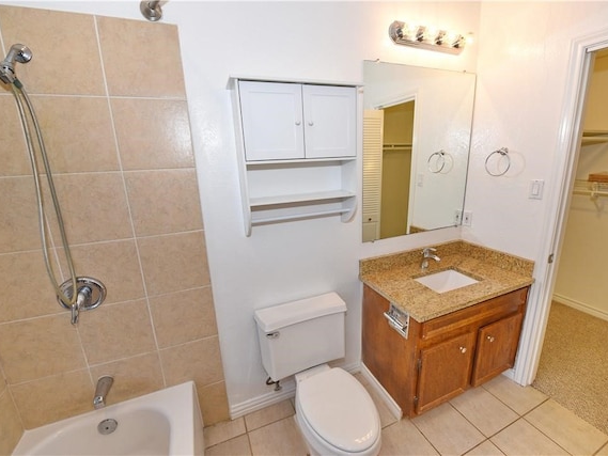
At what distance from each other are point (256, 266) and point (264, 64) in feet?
3.26

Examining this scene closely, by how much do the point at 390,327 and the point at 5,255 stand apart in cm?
177

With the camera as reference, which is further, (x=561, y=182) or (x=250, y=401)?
(x=250, y=401)

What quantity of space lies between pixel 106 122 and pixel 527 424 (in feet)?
8.45

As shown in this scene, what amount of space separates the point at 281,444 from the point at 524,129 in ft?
7.27

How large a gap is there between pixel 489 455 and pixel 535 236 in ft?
3.91

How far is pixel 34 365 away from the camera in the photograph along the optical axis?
1248 mm

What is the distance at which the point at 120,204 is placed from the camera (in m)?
1.21

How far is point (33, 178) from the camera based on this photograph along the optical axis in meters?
1.08

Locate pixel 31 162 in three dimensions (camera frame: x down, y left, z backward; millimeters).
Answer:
(-236, 983, -1035)

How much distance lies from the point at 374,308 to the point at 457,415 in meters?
0.78

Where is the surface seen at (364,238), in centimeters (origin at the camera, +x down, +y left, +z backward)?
(7, -38, -171)

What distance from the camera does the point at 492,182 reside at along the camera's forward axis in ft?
5.77

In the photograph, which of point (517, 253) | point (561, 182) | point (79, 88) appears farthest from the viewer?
point (517, 253)

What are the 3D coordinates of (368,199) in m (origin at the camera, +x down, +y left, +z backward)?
(-0.18, -0.39, -1.68)

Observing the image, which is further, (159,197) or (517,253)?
(517,253)

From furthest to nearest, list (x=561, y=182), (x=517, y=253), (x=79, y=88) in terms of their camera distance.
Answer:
1. (x=517, y=253)
2. (x=561, y=182)
3. (x=79, y=88)

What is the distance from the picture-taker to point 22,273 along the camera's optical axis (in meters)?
1.15

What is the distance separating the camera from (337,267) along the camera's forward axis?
1.69 meters

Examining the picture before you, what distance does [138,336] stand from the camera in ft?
4.45

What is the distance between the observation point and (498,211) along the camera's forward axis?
69.0 inches

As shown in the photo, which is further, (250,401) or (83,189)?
(250,401)

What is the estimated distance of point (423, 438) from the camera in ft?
4.88
